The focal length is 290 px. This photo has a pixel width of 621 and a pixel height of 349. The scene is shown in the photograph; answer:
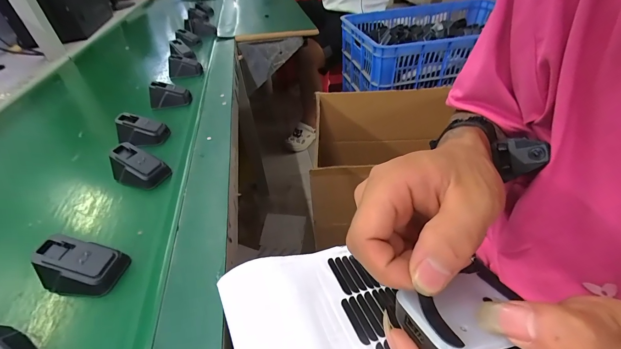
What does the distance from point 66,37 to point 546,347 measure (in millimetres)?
1388

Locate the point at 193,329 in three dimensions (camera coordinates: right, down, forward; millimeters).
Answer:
(-93, 124, 231)

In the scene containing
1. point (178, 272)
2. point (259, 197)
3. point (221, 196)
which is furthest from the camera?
point (259, 197)

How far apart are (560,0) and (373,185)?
0.21m

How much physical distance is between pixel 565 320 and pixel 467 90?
0.839 feet

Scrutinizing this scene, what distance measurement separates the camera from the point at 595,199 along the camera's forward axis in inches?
8.98

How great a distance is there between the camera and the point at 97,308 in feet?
0.86

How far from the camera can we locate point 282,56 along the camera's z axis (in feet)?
2.90

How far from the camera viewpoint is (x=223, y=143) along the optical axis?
1.408 ft

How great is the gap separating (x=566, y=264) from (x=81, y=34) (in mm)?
1391

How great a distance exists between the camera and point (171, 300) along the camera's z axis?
249mm

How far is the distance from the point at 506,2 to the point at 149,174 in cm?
42.0

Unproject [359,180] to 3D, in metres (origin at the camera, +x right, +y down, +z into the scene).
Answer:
(0.110, 0.013, 0.654)

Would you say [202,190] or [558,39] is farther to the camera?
[202,190]

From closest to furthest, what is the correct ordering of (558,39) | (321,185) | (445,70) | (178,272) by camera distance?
(558,39) → (178,272) → (321,185) → (445,70)

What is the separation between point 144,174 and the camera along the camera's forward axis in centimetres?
36.0

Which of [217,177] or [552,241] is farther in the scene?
[217,177]

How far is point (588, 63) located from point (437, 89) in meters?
0.69

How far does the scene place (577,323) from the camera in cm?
11.9

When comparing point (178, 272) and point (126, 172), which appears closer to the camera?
point (178, 272)

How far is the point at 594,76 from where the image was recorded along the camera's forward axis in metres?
0.20

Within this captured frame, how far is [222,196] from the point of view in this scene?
1.109 feet

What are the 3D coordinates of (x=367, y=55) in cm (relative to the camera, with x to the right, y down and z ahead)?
(17.0, -35.6, 86.6)
